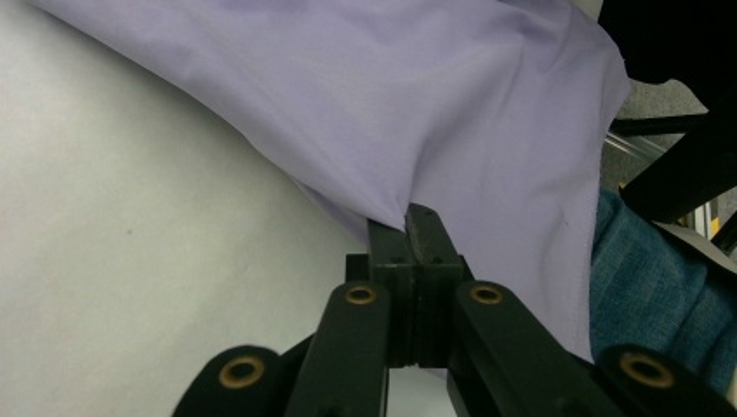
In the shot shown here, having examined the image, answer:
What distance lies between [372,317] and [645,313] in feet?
0.845

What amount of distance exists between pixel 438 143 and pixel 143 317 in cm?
12.4

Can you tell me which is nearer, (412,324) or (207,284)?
(412,324)

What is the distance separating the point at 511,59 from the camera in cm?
18.7

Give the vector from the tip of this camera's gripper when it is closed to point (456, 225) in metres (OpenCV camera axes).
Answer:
(0.026, -0.001, 0.038)

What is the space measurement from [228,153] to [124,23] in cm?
5.5

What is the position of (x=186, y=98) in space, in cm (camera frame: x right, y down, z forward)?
(-7.5, -4.6, 15.7)

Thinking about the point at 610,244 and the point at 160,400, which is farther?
the point at 610,244

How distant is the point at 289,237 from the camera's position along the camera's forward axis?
142mm

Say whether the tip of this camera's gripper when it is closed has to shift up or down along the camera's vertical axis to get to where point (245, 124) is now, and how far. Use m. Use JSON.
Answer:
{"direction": "up", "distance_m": 0.034}

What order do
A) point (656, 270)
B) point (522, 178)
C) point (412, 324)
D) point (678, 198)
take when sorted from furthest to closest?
point (678, 198) > point (656, 270) > point (522, 178) > point (412, 324)

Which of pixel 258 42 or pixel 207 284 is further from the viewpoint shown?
pixel 258 42

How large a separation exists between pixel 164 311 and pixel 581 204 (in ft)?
0.592

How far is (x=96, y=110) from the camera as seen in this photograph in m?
0.145

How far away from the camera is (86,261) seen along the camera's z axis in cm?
12.3

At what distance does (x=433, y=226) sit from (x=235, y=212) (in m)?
0.081

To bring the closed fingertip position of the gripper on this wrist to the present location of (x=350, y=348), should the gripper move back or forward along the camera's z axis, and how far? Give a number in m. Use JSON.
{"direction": "back", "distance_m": 0.055}

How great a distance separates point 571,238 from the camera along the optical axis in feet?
0.562

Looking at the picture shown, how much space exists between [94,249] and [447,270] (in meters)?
0.117

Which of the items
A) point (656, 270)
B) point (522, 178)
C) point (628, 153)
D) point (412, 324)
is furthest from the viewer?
point (628, 153)

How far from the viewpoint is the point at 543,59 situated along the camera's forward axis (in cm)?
20.0

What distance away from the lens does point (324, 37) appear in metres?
0.168

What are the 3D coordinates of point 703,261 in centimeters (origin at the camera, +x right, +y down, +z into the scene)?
(24.3, 3.8, 27.1)

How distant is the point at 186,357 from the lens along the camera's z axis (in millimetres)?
118

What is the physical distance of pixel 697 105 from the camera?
133.6cm

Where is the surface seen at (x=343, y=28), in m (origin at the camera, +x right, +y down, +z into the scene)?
(-0.011, -0.084, 0.174)

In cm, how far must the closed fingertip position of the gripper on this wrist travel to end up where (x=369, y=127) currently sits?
4.6
